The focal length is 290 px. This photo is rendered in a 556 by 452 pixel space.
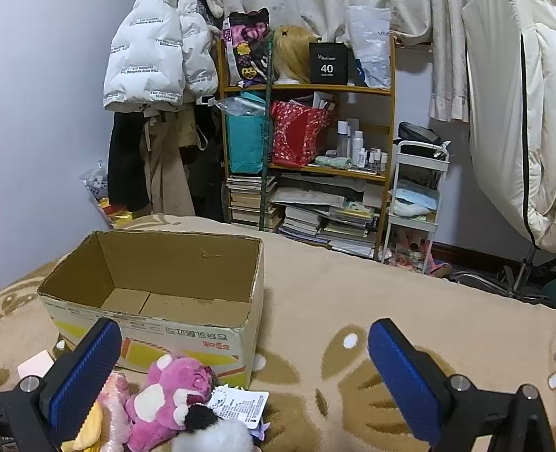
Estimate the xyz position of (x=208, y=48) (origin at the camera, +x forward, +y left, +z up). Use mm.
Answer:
(982, 253, 702)

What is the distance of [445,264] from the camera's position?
1211mm

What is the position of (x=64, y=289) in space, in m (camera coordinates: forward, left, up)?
(0.290, 0.265, -0.078)

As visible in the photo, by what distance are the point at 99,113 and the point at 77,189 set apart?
1.248ft

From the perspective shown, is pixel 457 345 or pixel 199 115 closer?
pixel 457 345

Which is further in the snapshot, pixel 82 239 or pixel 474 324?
pixel 82 239

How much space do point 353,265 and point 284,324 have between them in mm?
198

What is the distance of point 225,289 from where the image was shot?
39.1 cm

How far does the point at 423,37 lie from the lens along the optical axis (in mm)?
884

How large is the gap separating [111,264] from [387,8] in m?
1.192

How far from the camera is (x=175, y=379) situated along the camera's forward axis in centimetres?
22.3

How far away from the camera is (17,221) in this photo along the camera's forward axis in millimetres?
885

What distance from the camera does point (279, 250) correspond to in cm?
56.1

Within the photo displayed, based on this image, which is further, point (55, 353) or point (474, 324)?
point (474, 324)

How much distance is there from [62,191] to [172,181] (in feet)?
1.751

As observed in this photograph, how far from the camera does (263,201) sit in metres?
1.146

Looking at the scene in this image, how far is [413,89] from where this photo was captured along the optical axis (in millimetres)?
1078
